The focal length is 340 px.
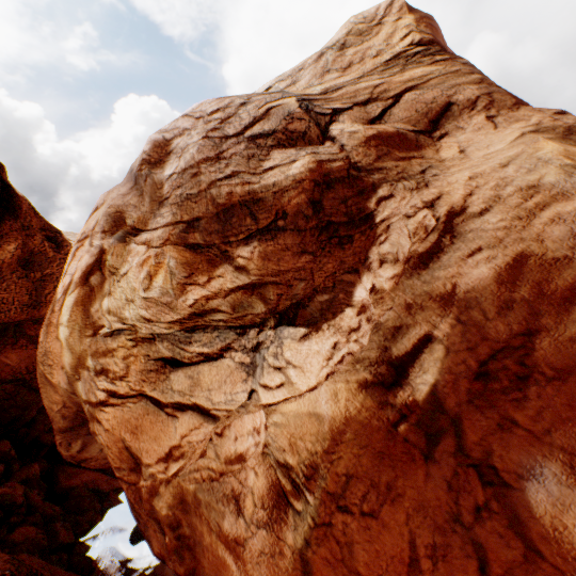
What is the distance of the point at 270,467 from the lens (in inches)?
316

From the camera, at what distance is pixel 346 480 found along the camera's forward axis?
7385 mm

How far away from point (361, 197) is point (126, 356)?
934cm

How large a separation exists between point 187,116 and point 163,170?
267cm

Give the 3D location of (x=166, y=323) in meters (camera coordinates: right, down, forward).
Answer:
(-4.13, 1.23, 11.45)

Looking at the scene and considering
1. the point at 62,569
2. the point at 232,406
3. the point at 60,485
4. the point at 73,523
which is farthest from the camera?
the point at 60,485

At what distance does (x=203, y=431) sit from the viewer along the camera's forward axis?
944 centimetres

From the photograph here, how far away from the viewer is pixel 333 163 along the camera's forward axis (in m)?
11.1

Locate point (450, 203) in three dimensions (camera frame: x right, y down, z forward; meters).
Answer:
(4.34, -2.26, 9.33)

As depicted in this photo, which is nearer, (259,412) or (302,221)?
(259,412)

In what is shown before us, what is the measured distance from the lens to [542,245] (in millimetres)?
7658

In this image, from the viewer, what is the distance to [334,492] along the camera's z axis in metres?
7.35

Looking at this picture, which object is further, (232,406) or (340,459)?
(232,406)

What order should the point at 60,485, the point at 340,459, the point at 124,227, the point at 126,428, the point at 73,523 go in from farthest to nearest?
1. the point at 60,485
2. the point at 73,523
3. the point at 124,227
4. the point at 126,428
5. the point at 340,459

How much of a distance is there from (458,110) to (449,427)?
11.0m

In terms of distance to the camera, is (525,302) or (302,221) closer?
(525,302)

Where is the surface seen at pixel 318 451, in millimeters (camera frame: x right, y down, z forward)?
(675, 3713, 7649)

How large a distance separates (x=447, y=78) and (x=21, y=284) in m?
30.2

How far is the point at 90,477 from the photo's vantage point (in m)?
33.8

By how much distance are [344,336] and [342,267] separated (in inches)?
85.3

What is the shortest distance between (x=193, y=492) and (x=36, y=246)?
82.6ft

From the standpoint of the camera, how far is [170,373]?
34.9 ft

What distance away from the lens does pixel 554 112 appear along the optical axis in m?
11.5
